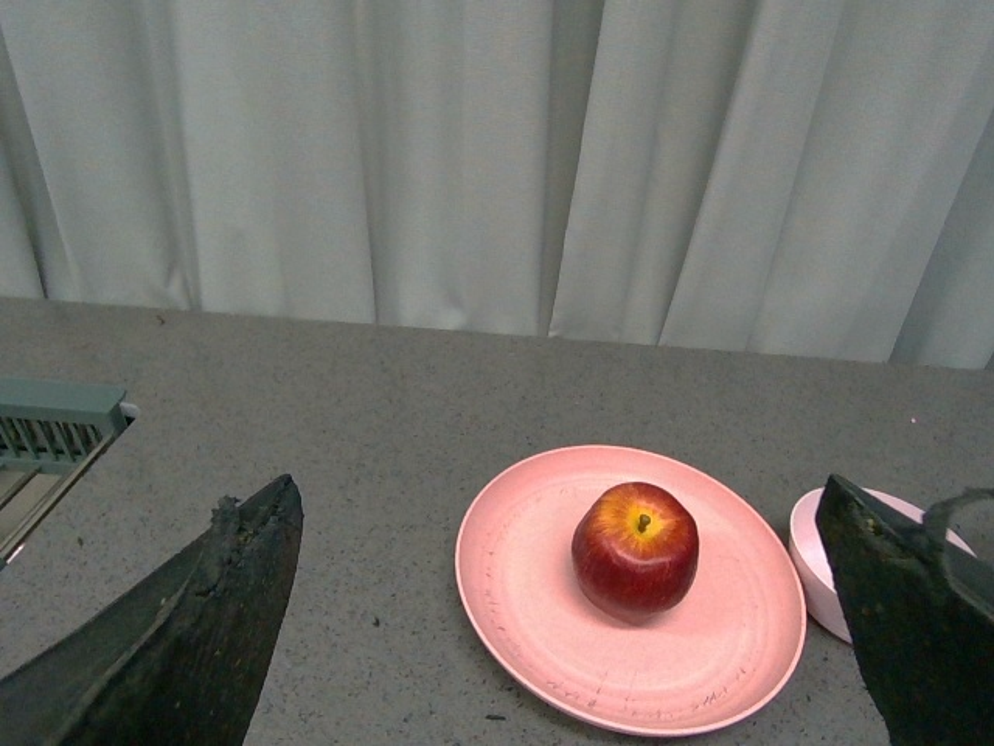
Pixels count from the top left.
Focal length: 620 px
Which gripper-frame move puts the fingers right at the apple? right by 75 millimetres; down by 202 millimetres; forward by 194 millimetres
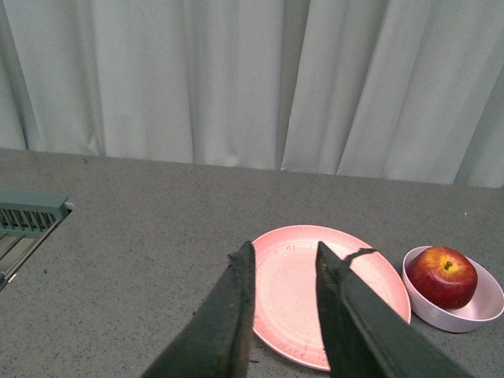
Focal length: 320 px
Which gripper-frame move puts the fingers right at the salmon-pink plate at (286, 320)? right by 34 millimetres; down by 265 millimetres; forward by 180 millimetres
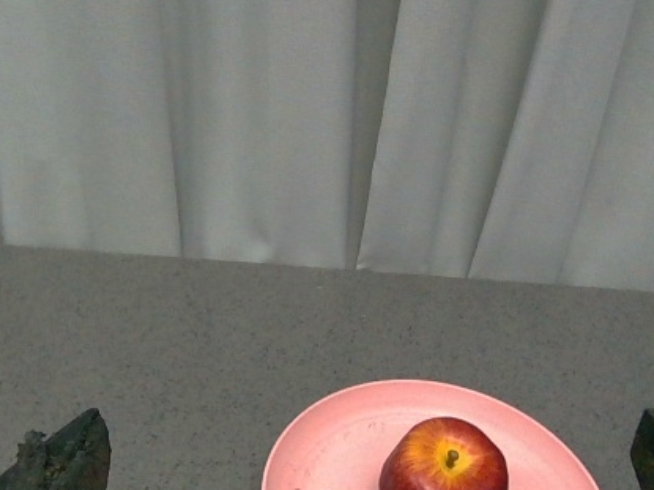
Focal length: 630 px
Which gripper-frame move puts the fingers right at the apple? right by 72 millimetres; down by 202 millimetres; forward by 193 millimetres
